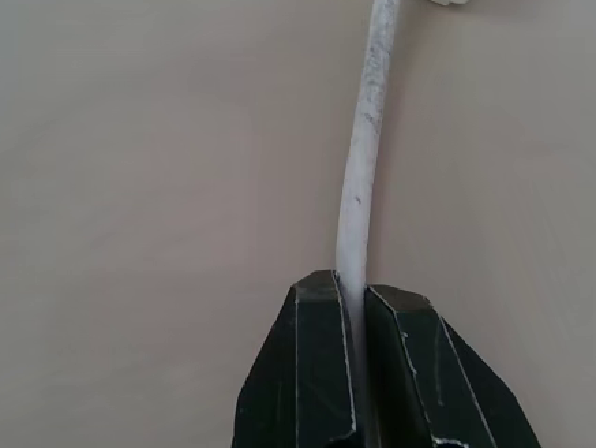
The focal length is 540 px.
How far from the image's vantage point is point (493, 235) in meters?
0.136

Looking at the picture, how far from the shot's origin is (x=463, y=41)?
0.163 meters

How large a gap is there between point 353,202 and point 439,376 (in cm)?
4.2

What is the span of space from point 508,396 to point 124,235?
9.9 centimetres

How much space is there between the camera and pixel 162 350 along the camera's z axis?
119mm

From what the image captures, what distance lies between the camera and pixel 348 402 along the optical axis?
0.061m

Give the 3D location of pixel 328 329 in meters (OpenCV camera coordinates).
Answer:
(0.004, 0.014, 0.071)

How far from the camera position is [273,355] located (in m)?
0.069

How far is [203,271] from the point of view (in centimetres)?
12.9

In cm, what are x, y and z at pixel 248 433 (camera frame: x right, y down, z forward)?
(-0.6, 2.4, 6.1)

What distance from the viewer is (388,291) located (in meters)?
0.085

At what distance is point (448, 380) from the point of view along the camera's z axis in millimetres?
65

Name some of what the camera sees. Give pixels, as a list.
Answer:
- thin white cable (362, 178)
